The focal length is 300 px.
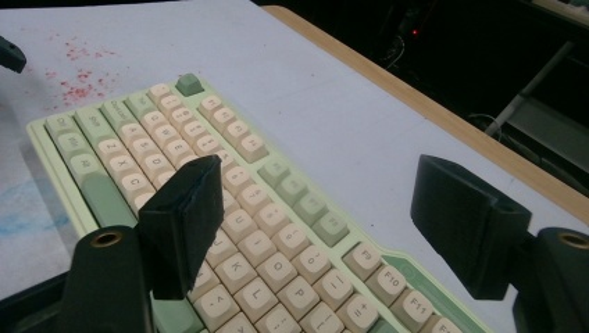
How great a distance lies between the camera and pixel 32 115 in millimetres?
250

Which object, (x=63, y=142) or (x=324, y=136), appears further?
(x=324, y=136)

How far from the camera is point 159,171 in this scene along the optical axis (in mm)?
203

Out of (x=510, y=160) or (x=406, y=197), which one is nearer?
(x=406, y=197)

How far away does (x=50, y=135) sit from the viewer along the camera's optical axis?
8.35 inches

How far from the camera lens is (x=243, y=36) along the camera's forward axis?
436 mm

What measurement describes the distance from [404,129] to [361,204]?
0.144m

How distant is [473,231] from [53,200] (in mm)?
245

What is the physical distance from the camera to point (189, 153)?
0.217 meters

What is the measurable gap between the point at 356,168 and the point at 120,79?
25.5 centimetres

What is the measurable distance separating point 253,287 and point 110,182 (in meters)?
0.114

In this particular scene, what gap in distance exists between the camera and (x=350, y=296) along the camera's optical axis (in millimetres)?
172

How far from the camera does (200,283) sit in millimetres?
158

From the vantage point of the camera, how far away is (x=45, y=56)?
306 millimetres

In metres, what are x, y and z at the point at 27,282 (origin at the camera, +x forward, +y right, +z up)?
(0.167, -0.149, -0.065)

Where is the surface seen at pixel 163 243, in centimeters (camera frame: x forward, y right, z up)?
(6.8, -2.9, -1.7)

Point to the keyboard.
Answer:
(229, 208)
